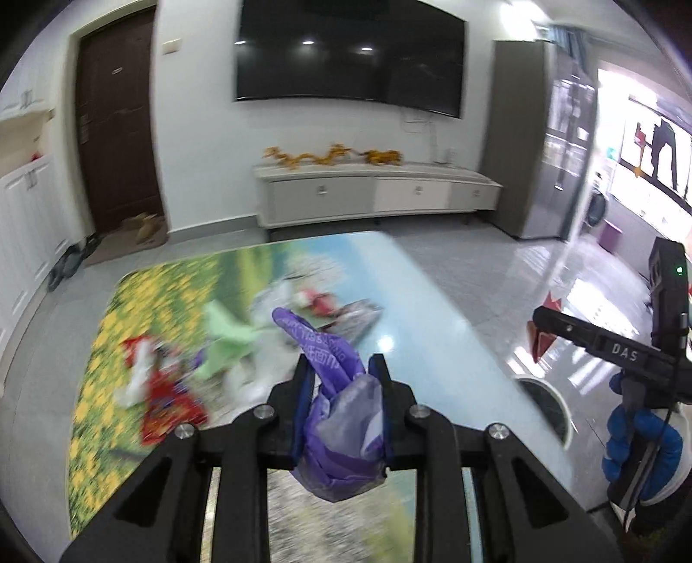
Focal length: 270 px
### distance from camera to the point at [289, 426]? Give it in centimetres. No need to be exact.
Around 8 cm.

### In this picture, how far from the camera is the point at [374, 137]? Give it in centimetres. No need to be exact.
Around 151 cm.

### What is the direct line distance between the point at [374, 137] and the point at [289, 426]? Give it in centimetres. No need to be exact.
Around 178 cm.

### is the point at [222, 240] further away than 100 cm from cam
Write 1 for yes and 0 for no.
1

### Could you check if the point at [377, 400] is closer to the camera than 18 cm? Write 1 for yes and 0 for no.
1

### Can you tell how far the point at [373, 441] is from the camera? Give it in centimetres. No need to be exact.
Around 8 cm.

